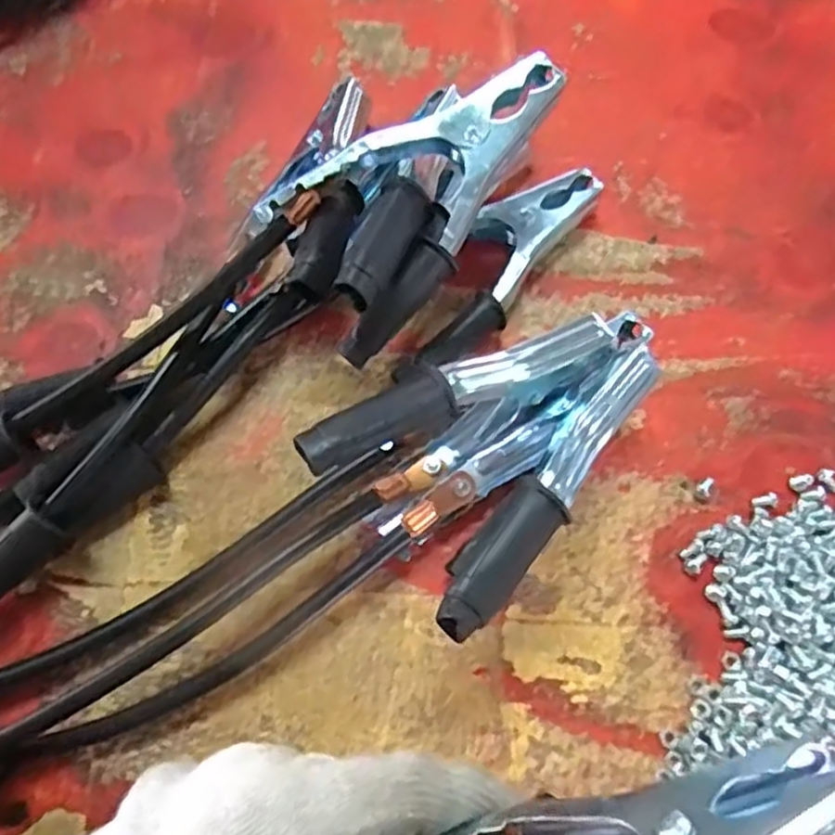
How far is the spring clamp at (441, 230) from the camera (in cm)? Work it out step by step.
Endpoints: (556, 65), (335, 287)
True size ≈ 13.2 cm
Apparent size = √((556 − 335)² + (287 − 65)²) = 313 px
Focal length ≈ 710 px
Depth = focal length × true size / apparent size = 710 × 13.2 / 313 = 29.9 cm
